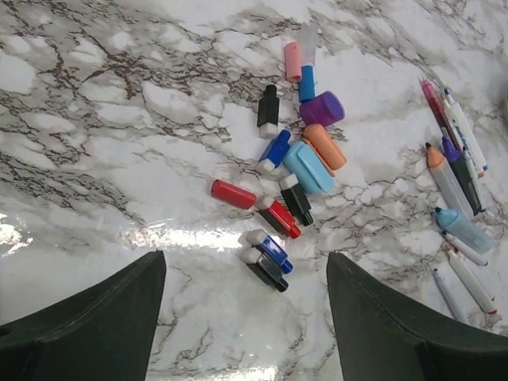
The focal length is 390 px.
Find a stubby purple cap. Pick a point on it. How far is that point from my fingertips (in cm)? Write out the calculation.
Where the fingertips would meet: pixel (245, 261), depth ≈ 14.9 cm
Stubby purple cap: pixel (325, 110), depth ≈ 30.7 cm
Forward = object depth - fingertip depth = 30.7 - 14.9 = 15.8 cm
Right of the fingertips ≈ 5.6 cm
Down from the fingertips ≈ -9.9 cm
Total distance = sqrt(forward^2 + right^2 + down^2) = sqrt(15.8^2 + 5.6^2 + (-9.9)^2) = 19.5 cm
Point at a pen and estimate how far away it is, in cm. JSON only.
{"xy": [473, 285], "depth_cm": 42.6}
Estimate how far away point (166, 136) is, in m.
0.257
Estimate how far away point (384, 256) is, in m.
0.362
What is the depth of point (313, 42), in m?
0.333
